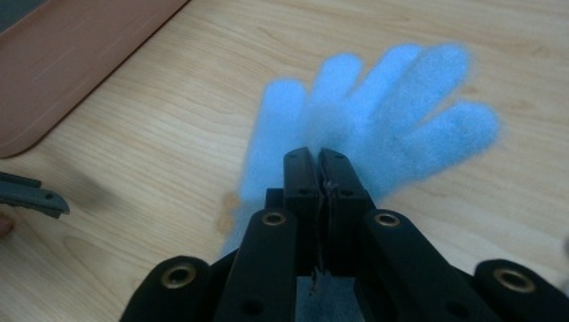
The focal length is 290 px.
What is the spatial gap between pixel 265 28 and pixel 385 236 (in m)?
0.250

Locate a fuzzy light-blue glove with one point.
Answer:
[376, 101]

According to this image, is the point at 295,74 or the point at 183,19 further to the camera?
the point at 183,19

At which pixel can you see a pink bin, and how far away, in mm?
[81,59], 224 mm

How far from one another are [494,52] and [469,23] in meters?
0.039

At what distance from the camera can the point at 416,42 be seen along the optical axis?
0.246 m

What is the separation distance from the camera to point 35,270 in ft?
0.584

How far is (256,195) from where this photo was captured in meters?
0.189

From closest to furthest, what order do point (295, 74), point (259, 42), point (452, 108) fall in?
point (452, 108)
point (295, 74)
point (259, 42)

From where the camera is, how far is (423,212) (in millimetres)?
177

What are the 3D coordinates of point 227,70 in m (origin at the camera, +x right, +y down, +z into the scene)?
(-0.048, -0.076, 0.247)

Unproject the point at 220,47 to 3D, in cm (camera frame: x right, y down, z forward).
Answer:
(-5.7, -10.2, 26.2)

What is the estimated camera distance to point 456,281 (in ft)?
0.173

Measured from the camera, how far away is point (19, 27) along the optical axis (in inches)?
7.11

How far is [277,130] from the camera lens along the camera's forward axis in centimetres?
21.1

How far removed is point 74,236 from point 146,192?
0.168ft

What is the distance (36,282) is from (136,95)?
0.146 meters

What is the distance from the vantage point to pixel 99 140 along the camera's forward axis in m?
0.222

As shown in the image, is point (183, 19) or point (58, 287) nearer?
point (58, 287)
